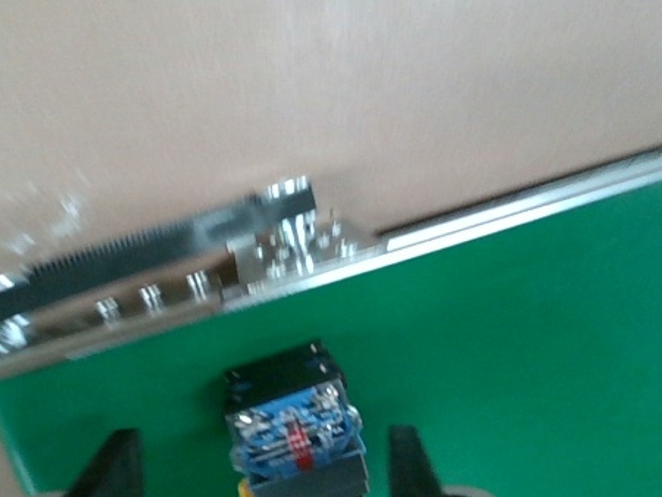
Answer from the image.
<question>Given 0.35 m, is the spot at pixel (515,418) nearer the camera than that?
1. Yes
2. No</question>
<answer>1. Yes</answer>
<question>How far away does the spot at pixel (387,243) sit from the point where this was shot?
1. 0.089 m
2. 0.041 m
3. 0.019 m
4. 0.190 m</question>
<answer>4. 0.190 m</answer>
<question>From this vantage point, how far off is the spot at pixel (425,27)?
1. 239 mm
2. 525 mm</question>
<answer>1. 239 mm</answer>
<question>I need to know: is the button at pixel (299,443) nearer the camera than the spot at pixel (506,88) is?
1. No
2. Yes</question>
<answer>2. Yes</answer>
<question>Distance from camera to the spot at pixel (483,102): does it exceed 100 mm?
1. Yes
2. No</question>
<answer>1. Yes</answer>
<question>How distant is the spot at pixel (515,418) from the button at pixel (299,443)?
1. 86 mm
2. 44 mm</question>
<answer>1. 86 mm</answer>
